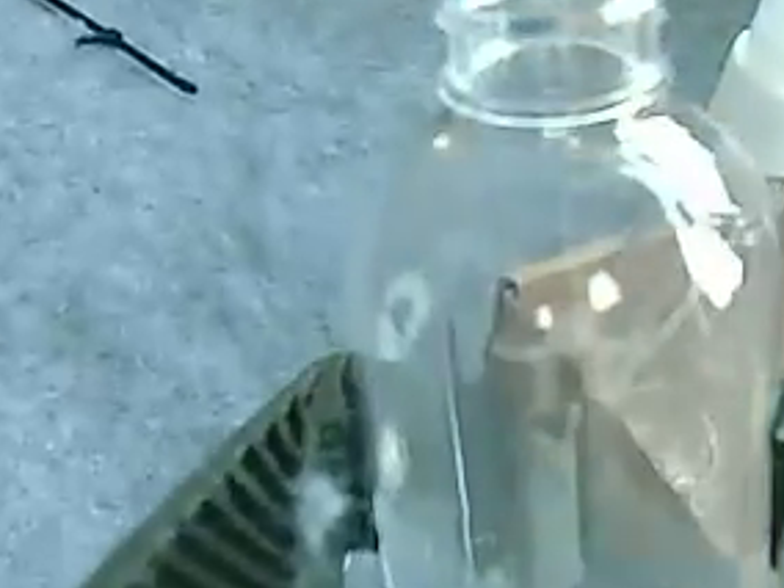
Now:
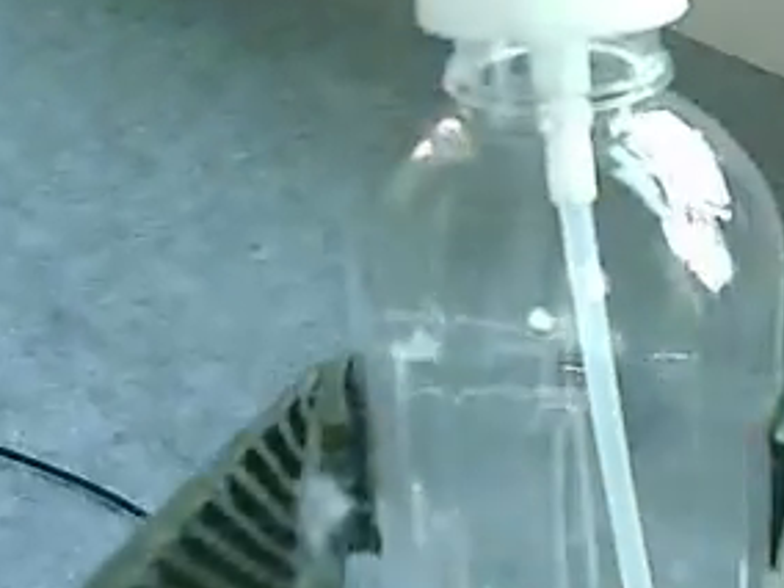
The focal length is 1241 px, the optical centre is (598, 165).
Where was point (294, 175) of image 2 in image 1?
out of view
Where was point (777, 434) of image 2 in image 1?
on the gripper
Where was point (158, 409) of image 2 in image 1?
out of view
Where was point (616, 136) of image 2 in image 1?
moved
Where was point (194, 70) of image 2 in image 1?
out of view
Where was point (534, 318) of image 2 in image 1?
moved
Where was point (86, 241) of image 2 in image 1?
out of view
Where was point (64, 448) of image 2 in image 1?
out of view
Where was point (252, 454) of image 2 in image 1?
on the gripper
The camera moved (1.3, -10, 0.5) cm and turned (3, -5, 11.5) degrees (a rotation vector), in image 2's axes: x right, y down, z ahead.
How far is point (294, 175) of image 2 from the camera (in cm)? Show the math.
Same point in image 1: out of view, so can't triangulate
Depth by eye ≈ 49.4 cm
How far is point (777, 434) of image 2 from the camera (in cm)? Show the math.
Same point in image 1: it moves with the camera, so can't triangulate
Depth by eye ≈ 11.4 cm
